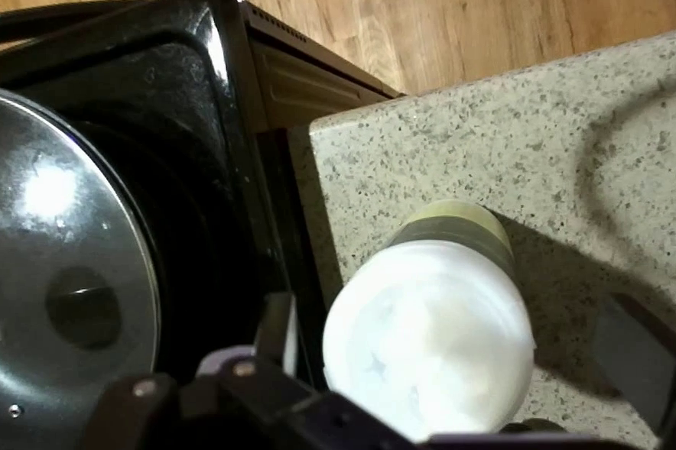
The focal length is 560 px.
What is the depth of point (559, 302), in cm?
40.8
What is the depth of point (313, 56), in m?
0.569
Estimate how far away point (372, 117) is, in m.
0.413
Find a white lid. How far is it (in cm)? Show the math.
Pixel: (429, 346)
Opposite edges: (348, 283), (523, 397)
Apparent span = √((523 − 348)² + (397 − 283)²) = 209 px
Actual span ≈ 8.0 cm
Distance = focal length × actual span / apparent span = 560 × 8.0 / 209 = 21.4 cm
